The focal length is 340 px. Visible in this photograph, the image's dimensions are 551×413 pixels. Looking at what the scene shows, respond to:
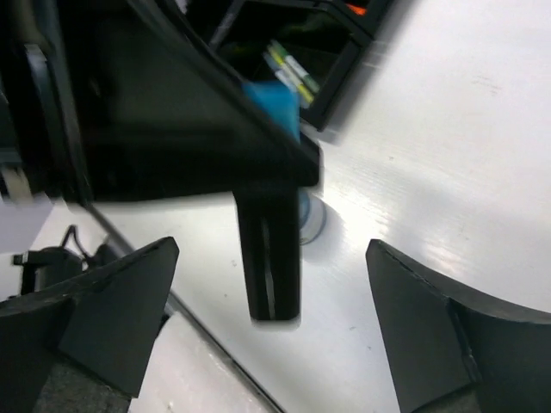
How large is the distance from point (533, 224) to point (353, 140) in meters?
0.190

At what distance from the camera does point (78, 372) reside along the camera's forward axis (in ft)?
0.268

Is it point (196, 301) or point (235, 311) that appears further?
point (196, 301)

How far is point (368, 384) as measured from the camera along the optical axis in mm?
308

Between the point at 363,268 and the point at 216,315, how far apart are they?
0.191 meters

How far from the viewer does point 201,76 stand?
0.116 m

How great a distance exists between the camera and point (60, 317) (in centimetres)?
7.5

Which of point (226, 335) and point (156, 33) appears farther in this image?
point (226, 335)

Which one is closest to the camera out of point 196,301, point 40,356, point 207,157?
point 40,356

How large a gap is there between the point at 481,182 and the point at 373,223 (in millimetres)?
106

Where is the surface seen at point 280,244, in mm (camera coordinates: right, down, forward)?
(-1, 17, 145)

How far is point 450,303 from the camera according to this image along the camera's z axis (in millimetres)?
81

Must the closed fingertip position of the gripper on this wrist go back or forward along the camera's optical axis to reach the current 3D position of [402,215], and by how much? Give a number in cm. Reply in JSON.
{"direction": "forward", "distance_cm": 18.6}

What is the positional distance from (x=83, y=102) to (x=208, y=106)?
0.040 m

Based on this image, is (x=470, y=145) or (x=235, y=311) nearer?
(x=470, y=145)

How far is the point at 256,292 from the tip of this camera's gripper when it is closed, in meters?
0.025

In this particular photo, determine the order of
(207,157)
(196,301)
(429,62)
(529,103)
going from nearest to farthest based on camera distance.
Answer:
(207,157) < (529,103) < (429,62) < (196,301)

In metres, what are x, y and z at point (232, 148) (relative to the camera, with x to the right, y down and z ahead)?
(-0.018, -0.020, 0.123)

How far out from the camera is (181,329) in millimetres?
423

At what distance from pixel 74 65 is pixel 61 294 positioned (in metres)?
0.069

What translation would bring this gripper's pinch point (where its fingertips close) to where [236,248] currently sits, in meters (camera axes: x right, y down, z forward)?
(-0.053, 0.036, 0.274)

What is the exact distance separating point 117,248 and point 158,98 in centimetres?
48.4

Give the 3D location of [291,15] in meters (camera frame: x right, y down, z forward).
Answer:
(0.010, -0.227, 0.402)

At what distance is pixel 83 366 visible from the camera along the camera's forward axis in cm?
8.4

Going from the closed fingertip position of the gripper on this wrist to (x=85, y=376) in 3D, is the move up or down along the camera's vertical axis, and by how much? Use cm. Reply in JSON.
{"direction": "down", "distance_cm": 2.5}

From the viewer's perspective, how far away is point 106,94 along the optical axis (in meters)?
0.113

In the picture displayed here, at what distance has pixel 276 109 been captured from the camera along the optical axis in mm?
123
